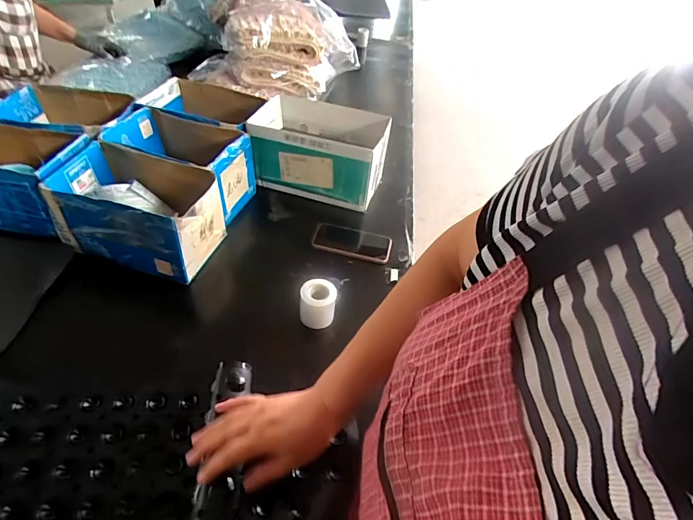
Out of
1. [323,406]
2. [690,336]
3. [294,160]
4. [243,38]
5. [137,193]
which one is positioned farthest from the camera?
[243,38]

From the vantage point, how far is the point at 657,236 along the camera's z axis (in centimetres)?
18.8

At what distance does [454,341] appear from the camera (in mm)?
262

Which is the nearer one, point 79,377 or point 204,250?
point 79,377

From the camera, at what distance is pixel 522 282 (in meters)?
0.237

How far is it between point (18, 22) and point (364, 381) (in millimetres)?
1585

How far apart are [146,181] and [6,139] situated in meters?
0.346

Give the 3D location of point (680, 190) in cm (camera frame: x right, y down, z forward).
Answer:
(15.5, -3.2, 19.0)

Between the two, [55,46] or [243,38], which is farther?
[55,46]

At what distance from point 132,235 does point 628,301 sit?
71.8cm

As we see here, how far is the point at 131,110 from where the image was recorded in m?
0.888

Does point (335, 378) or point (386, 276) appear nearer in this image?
point (335, 378)

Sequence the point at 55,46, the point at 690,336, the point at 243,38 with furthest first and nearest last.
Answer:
the point at 55,46 > the point at 243,38 > the point at 690,336

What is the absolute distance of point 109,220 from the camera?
67.0 centimetres

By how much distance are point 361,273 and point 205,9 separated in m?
1.479

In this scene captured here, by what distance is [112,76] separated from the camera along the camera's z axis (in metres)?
1.292

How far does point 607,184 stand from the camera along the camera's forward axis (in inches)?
8.44

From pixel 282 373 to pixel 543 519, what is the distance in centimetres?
51.6

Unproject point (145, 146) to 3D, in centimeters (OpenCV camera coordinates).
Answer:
(-46.8, -26.3, 89.0)

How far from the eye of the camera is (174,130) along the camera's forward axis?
93.5 cm

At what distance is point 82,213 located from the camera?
67.2 centimetres

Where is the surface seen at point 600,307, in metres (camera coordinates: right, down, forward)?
(0.125, 0.024, 0.199)

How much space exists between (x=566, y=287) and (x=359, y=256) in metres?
0.614
